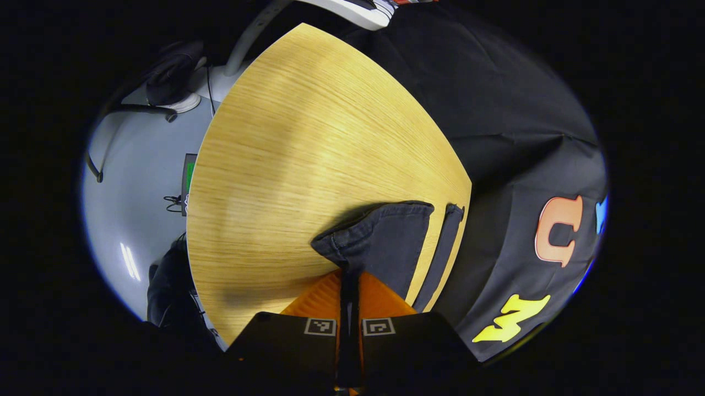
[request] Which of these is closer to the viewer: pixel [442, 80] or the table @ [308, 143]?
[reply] table @ [308, 143]
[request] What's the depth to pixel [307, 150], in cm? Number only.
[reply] 10.4
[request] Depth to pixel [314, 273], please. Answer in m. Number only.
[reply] 0.120
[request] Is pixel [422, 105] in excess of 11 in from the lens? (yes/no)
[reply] yes
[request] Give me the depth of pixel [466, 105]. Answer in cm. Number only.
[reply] 47.3
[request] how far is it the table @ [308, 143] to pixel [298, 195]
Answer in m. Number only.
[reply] 0.038
